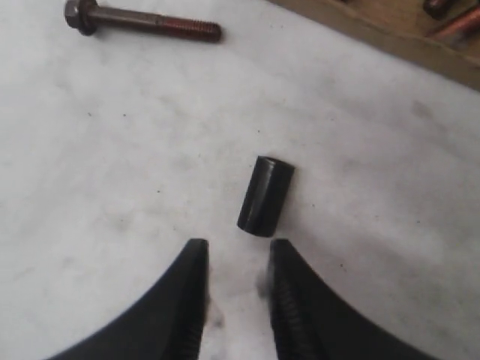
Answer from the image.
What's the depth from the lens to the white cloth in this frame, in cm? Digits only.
18.8
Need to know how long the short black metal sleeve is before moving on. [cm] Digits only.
3.5
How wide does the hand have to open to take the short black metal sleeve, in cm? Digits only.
1.7
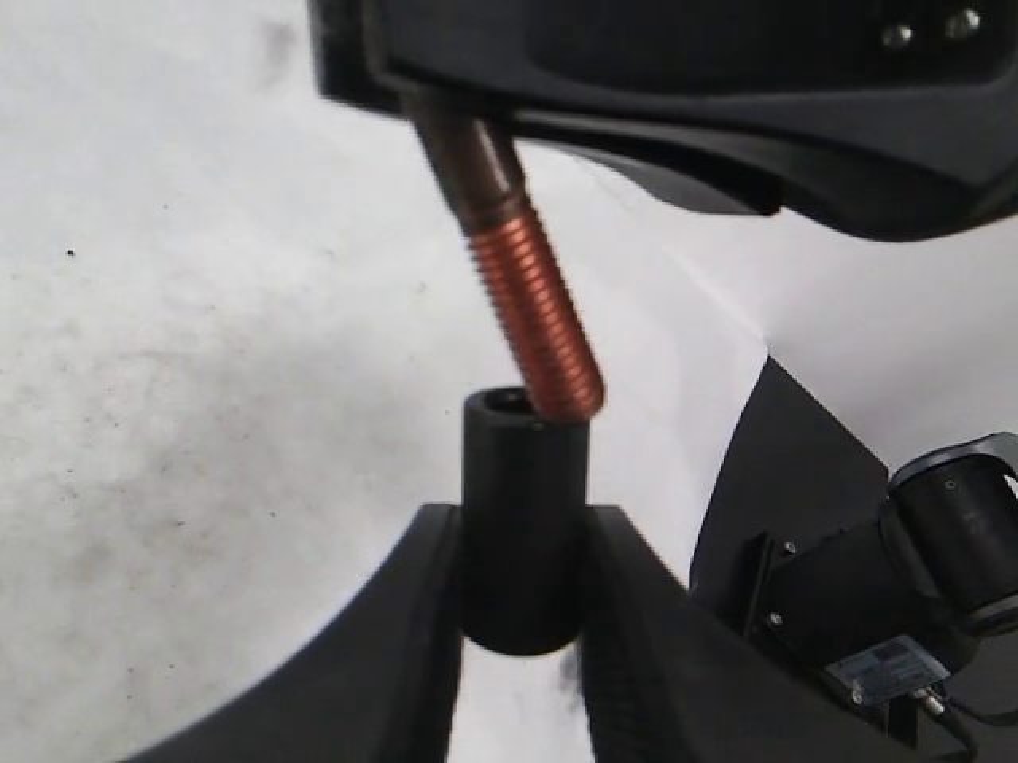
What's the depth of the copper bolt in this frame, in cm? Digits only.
8.9
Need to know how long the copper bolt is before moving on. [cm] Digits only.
4.2
